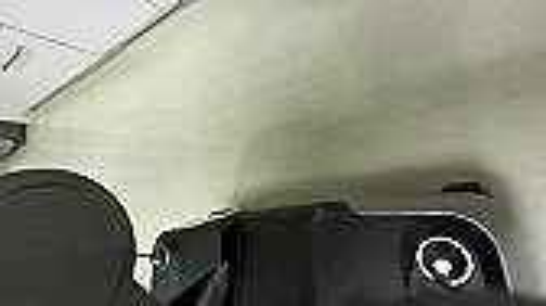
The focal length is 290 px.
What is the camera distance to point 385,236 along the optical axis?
375 mm

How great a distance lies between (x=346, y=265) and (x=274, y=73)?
0.585m

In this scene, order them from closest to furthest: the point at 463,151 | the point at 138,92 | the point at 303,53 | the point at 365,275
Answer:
the point at 365,275
the point at 463,151
the point at 303,53
the point at 138,92

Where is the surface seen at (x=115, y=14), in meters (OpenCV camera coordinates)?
(-0.539, -0.473, 1.005)

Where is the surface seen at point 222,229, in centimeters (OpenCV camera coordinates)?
(-9.5, 14.7, 56.1)

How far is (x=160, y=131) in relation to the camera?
1.135 metres

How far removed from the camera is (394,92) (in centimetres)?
65.2

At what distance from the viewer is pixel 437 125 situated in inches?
23.60

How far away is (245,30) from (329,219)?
698mm

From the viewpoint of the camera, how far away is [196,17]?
41.52 inches

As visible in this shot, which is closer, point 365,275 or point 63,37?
point 365,275

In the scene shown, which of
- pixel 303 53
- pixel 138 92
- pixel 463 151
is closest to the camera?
pixel 463 151

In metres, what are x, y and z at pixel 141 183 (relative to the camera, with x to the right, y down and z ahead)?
(-0.531, 0.127, 1.189)

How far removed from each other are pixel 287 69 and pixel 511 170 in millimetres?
548

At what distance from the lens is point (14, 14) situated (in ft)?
3.090

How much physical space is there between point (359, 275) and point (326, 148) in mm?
383

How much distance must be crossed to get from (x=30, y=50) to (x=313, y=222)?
132.0cm

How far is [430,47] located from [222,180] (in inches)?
25.74

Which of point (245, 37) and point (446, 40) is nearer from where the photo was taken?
point (446, 40)

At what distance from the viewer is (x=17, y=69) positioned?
4.160ft

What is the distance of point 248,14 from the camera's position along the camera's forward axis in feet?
2.980

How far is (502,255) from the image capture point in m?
0.306
